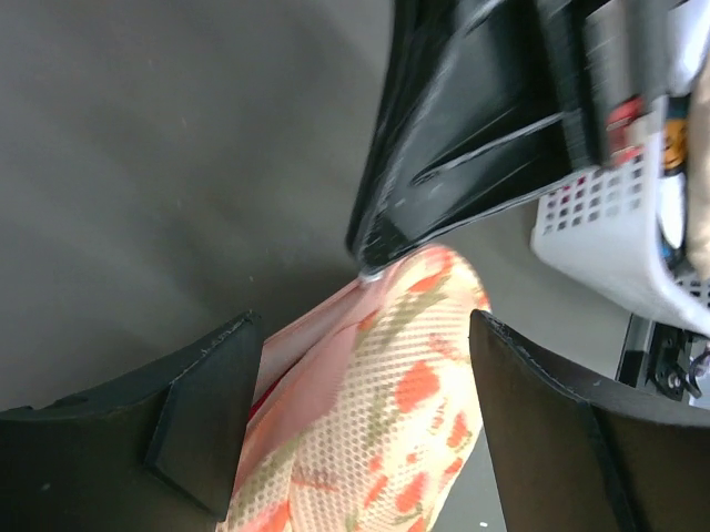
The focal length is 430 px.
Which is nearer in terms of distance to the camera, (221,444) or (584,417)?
(584,417)

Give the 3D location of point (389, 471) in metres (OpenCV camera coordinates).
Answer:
(0.011, 0.080, 0.169)

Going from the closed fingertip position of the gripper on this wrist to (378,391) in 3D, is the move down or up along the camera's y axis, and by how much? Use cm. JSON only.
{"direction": "down", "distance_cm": 2.9}

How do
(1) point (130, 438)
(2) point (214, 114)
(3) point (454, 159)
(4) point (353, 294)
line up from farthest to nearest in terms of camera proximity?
(2) point (214, 114) → (4) point (353, 294) → (3) point (454, 159) → (1) point (130, 438)

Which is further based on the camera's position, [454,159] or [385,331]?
[385,331]

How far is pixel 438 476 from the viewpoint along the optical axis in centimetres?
19.0

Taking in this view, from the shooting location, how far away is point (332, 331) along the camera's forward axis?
163 millimetres

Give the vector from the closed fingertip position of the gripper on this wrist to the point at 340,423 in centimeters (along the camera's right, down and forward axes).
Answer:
(-0.9, 4.0, 1.4)

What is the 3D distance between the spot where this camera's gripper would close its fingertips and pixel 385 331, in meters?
0.026

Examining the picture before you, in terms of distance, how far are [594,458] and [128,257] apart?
18.3 centimetres

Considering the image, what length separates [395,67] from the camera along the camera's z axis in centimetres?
13.6

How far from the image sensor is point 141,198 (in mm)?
189

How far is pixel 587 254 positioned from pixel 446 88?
0.228 metres

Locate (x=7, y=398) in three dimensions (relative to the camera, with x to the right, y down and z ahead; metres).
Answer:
(-0.131, 0.049, 0.159)

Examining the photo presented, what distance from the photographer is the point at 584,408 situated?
0.232 feet

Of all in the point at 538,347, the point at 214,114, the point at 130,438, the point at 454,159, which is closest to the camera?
the point at 130,438

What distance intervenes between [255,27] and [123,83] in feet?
0.250

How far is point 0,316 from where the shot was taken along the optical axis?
15.9 centimetres

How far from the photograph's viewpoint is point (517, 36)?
12.4 centimetres

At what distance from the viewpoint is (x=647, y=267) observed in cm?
25.0

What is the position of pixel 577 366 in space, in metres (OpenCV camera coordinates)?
(0.048, 0.022, 0.095)

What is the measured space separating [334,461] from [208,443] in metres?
0.075

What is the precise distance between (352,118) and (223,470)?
0.205 meters

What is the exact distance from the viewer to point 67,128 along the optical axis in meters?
0.175

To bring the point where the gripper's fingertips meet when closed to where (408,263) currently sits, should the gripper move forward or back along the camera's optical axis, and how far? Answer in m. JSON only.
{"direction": "forward", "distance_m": 0.033}

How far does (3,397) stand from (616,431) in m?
0.196
